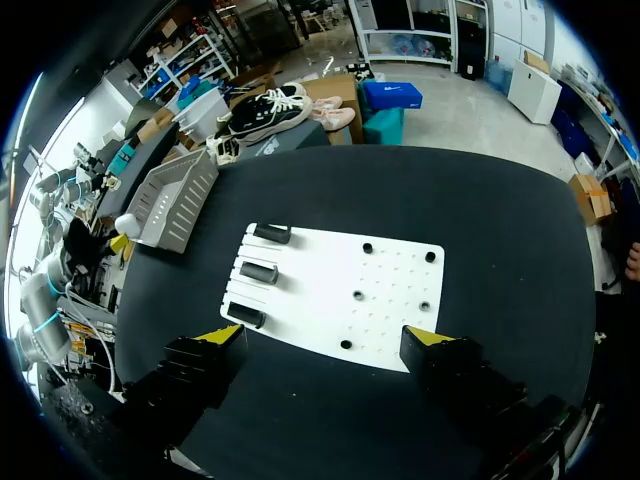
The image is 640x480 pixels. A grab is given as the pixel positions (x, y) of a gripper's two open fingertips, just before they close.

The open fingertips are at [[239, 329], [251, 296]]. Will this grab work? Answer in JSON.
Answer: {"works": true}

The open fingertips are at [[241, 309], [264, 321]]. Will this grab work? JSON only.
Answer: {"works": false, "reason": "too_narrow"}

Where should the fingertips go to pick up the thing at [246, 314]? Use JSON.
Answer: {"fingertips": [[248, 329], [256, 300]]}

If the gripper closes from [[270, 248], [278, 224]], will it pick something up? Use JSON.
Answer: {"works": true}

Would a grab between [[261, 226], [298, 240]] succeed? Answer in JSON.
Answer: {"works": true}

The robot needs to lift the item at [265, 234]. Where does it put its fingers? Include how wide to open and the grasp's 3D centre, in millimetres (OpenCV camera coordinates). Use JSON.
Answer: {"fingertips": [[272, 250], [282, 223]], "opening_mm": 44, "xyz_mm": [-69, -21, 304]}

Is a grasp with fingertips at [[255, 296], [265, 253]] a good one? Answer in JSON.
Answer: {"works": true}

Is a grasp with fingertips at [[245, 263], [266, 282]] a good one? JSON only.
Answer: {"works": false, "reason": "finger_hits_object"}

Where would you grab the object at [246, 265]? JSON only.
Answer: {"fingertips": [[261, 290], [269, 261]]}

